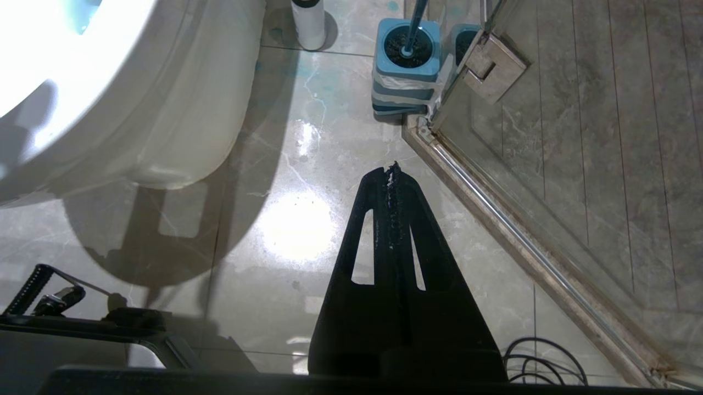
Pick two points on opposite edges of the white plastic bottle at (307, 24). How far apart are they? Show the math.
Physical size ≈ 5.5 cm
Edges: (295, 25), (324, 24)
Size in pixels = √((324 - 295)² + (25 - 24)²) = 29 px
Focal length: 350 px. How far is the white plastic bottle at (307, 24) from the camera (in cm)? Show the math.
Distance = focal length · physical size / size in pixels = 350 · 5.5 / 29 = 66.4 cm
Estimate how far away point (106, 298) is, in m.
0.599
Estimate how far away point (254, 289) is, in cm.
60.9
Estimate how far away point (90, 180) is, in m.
0.296
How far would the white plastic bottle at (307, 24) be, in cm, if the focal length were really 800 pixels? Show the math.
Distance = focal length · physical size / size in pixels = 800 · 5.5 / 29 = 151.7 cm
